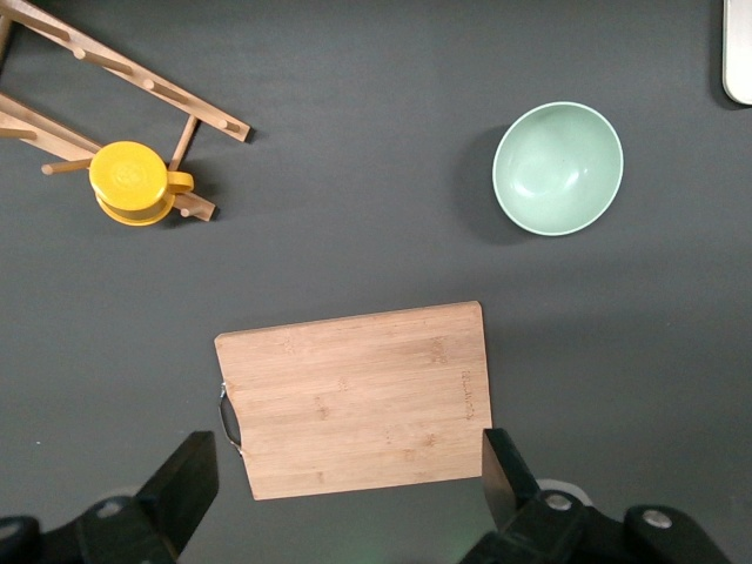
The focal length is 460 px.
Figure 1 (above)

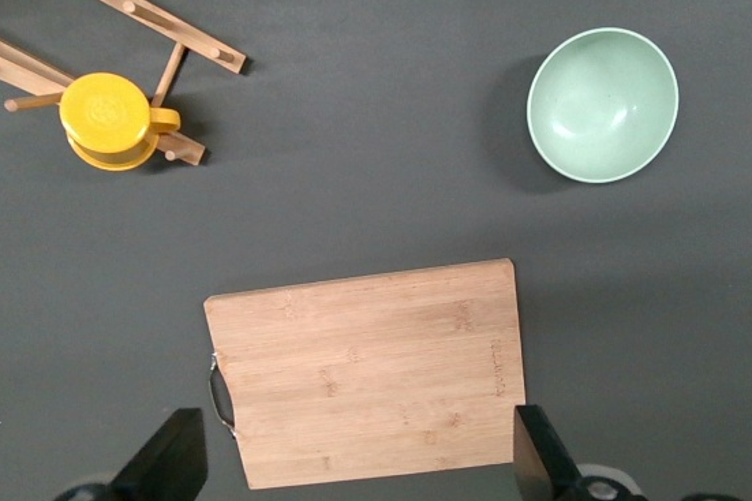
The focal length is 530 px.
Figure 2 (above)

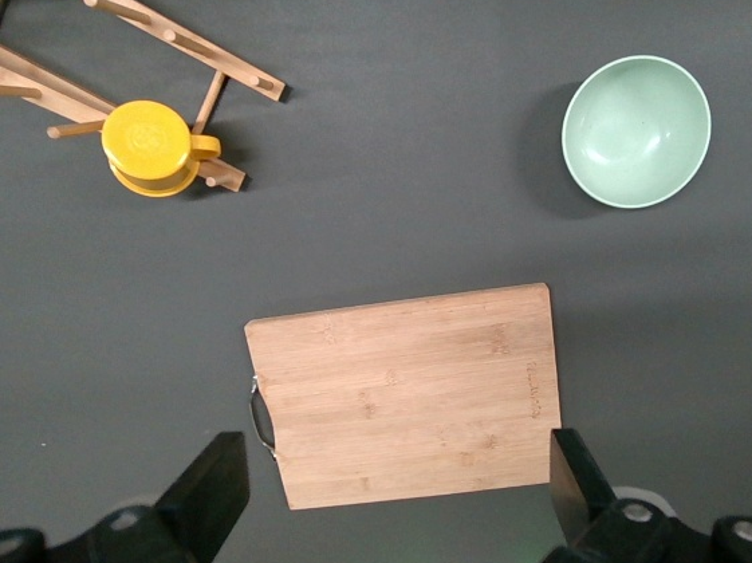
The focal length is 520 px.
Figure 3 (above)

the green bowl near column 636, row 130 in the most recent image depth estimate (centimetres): 51
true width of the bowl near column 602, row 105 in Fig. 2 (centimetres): 14
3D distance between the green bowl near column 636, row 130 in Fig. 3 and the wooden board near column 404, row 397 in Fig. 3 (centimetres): 37
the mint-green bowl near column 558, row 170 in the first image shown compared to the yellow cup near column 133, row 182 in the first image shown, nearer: yellow cup
